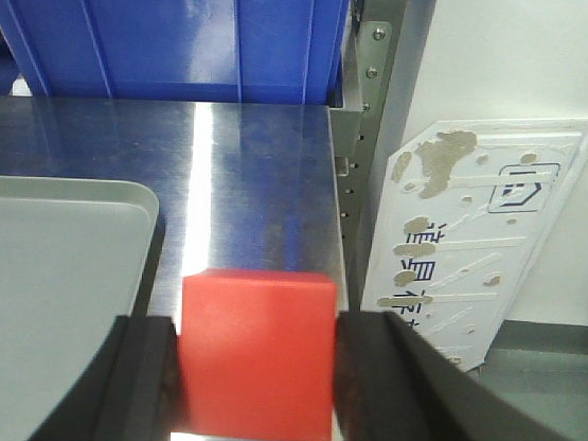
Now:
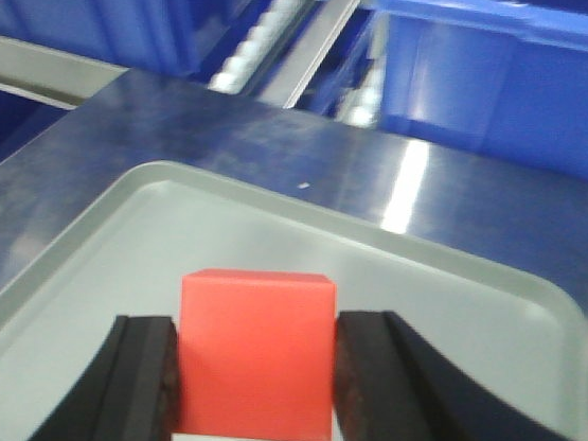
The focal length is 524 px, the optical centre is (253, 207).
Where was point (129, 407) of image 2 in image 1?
on the gripper
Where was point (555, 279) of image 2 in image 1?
[156, 181]
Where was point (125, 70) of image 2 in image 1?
out of view
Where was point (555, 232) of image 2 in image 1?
[161, 145]
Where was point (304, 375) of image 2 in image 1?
moved
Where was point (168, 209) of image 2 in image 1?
out of view
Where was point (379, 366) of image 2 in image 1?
on the gripper
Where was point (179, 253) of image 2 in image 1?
out of view
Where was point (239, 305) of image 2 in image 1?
moved
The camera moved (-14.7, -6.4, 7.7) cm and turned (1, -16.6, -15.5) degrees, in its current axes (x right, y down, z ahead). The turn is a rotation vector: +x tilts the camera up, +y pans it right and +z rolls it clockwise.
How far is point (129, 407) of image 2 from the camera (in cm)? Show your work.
In image 1: it moves with the camera, so can't triangulate
Estimated depth ≈ 8.5 cm
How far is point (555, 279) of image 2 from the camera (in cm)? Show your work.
In image 1: (156, 181)
Lens distortion: small
Without the rotation = (156, 181) rotated by (-1, 16.6, 15.5) degrees = (316, 186)
Shift in x = 316 - 555 = -239 px
Pixels from centre = 316 - 253 = 63 px
Depth = (focal length · move right - pixels from centre · move ahead) / shift = (524 · (-14.7) - 63 · 7.7) / (-239) = (-7702.8 - 485.1) / (-239) = -8187.9 / (-239) = 34.3 cm
